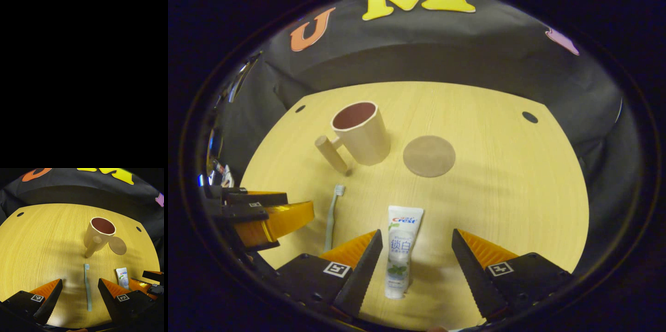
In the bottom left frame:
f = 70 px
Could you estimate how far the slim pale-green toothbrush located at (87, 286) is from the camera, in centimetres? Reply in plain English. Somewhere near 17.8 cm.
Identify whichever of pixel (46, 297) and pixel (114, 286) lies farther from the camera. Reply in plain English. Pixel (114, 286) is deeper.
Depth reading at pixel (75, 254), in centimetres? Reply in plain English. Approximately 22.7 cm.
